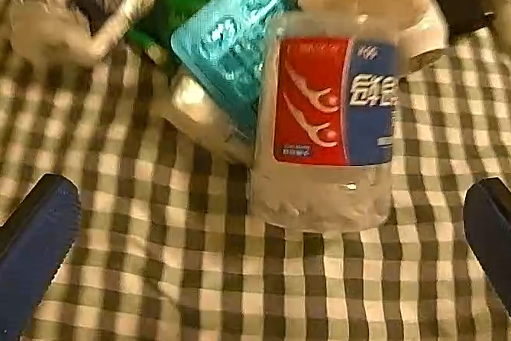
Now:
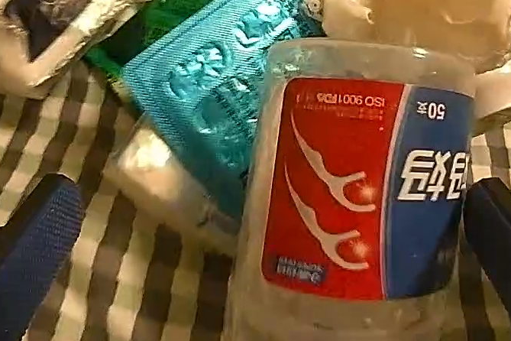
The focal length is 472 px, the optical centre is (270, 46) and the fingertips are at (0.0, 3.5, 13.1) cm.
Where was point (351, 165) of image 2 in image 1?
[322, 85]
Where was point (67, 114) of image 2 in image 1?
[113, 77]
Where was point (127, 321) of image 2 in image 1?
[180, 215]
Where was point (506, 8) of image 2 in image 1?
out of view
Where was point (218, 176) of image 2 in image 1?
[237, 106]
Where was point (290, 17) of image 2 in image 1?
out of view
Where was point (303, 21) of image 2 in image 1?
out of view
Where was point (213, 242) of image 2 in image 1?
[235, 153]
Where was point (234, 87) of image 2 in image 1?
[243, 46]
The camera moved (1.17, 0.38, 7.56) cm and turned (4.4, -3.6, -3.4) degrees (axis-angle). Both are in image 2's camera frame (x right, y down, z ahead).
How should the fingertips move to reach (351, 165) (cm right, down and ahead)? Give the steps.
Same point in image 1: (322, 85)
Lens distortion: too large to triangulate
Depth ≈ 9.8 cm
Right of the camera = (x - centre x) * depth / focal length = (351 - 270) * 9.8 / 472 = 1.7 cm
Down from the camera = (y - centre y) * depth / focal length = (165 - 46) * 9.8 / 472 = 2.5 cm
From the fingertips = (right, down, depth) - fingertips = (1.7, 2.5, 9.8) - (0.0, 3.5, 13.1) = (1.7, -1.0, -3.3) cm
Would the fingertips close on that exact spot? maybe
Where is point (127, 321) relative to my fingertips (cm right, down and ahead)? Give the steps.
Same point in image 1: (180, 215)
Lens distortion: too large to triangulate
Depth ≈ 12.9 cm
Right of the camera ≈ -4.6 cm
Down from the camera ≈ 8.9 cm
From the fingertips = (right, down, depth) - fingertips = (-4.6, 8.9, 12.9) - (0.0, 3.5, 13.1) = (-4.6, 5.4, -0.2) cm
Would the fingertips close on that exact spot? no
